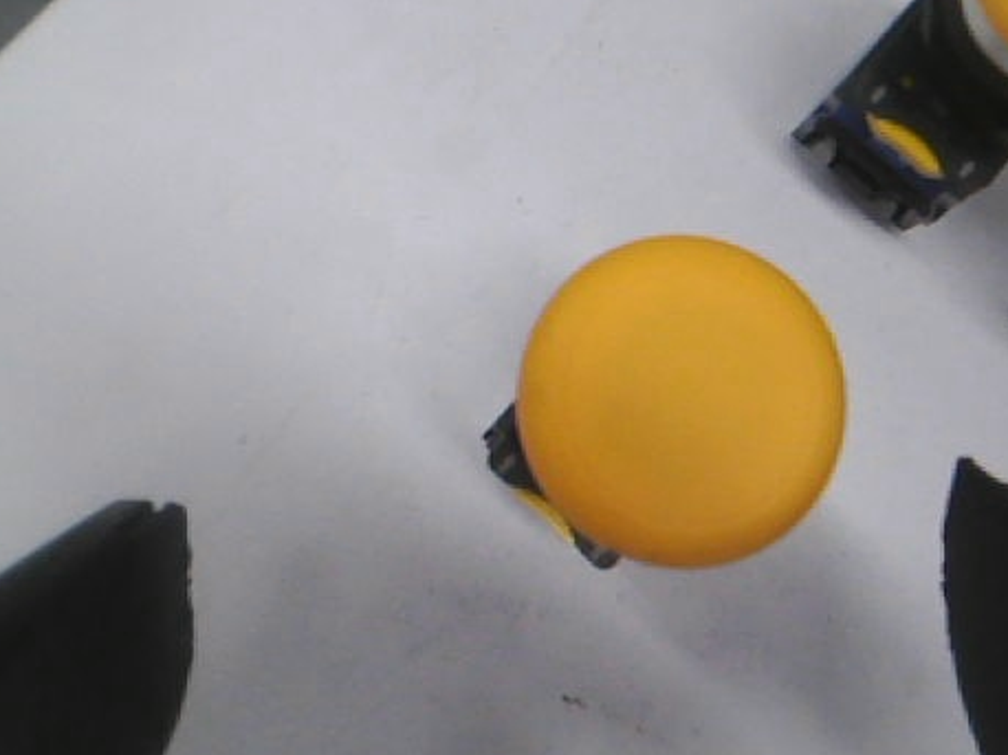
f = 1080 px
What's the yellow button at (x=683, y=406)'s width (meters)? A rough figure will do. Digits only.
0.04

